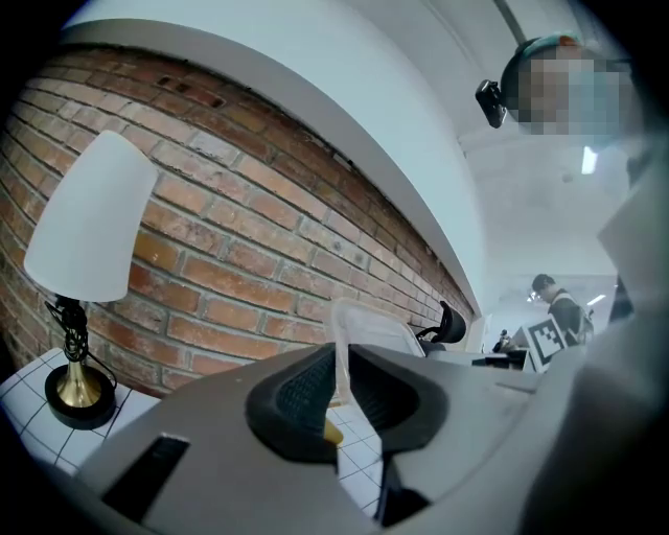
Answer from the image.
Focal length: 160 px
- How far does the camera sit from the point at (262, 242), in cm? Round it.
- about 31 centimeters
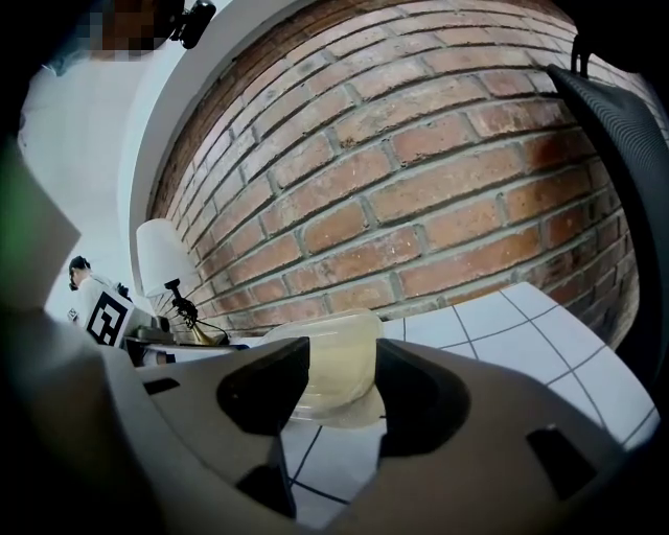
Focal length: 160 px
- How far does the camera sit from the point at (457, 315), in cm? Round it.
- about 16 centimeters
